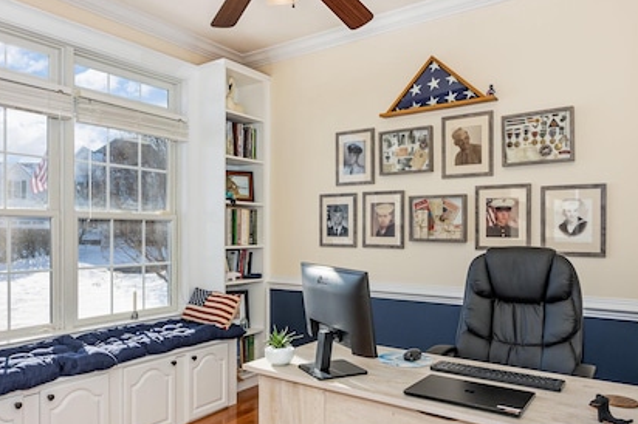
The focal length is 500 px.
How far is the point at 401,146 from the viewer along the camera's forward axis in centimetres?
349

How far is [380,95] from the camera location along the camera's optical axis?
361 cm

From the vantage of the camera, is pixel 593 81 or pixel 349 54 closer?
pixel 593 81

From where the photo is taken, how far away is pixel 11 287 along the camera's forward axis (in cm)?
282

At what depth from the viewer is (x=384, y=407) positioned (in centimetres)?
169

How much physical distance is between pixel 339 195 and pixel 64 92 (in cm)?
197

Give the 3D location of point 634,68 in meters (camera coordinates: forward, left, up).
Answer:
(2.75, -1.68, 0.76)

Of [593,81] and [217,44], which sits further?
[217,44]

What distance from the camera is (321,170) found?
153 inches

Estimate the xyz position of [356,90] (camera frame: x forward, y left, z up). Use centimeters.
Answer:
(372, -27, 89)

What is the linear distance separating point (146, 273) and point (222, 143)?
111cm

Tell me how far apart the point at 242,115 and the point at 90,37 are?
1.19 metres

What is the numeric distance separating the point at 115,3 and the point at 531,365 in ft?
10.7

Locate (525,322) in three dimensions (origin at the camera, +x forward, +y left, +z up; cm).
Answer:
(234, -96, -52)

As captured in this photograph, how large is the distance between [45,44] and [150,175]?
107 centimetres

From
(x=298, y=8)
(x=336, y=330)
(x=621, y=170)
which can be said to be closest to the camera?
(x=336, y=330)

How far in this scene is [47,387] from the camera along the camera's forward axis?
249 cm

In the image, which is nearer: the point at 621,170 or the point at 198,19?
the point at 621,170

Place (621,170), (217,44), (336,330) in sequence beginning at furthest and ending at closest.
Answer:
(217,44) → (621,170) → (336,330)

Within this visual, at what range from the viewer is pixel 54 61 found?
120 inches

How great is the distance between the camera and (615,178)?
2.78m

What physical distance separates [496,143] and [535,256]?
3.32 feet

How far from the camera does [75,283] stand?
3.09 metres
